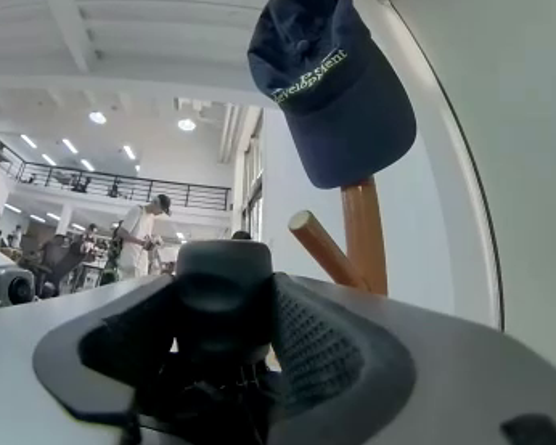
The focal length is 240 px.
Operator: Next: pixel (341, 85) or pixel (338, 309), which is closer to the camera?
Robot: pixel (338, 309)
Operator: Between pixel (20, 222) and pixel (15, 16), which is at greater depth?
Robot: pixel (20, 222)
Operator: Which lies at a shorter distance from the camera: pixel (190, 106) or pixel (44, 31)?
Robot: pixel (44, 31)
Operator: From the camera, how far is pixel (219, 31)?
Robot: about 165 centimetres
